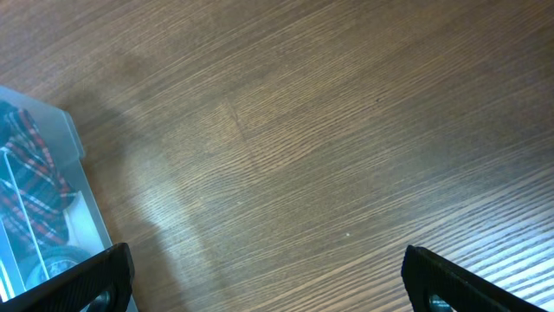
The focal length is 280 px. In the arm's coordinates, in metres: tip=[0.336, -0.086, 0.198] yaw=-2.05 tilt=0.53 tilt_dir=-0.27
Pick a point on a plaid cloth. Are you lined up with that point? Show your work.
Plaid cloth: at (45, 190)
Where the gripper would land: (299, 205)
Error right in the picture ≈ -0.249 m
Error up in the picture ≈ 0.016 m
Picture right, in the arm's axes = (cos(yaw), sin(yaw)) = (cos(-2.05), sin(-2.05)) = (-0.461, -0.887)
Picture up, in the arm's axes = (-sin(yaw), cos(yaw)) = (0.887, -0.461)
Move = error right × picture right + error up × picture up = -0.249 × (-0.461, -0.887) + 0.016 × (0.887, -0.461) = (0.129, 0.213) m
Goal = tip + move = (0.336, -0.086) + (0.129, 0.213) = (0.465, 0.127) m
Length of the move = √(0.129² + 0.213²) = 0.249 m
Lined up (within 0.02 m)? 0.249 ≥ 0.02, so no
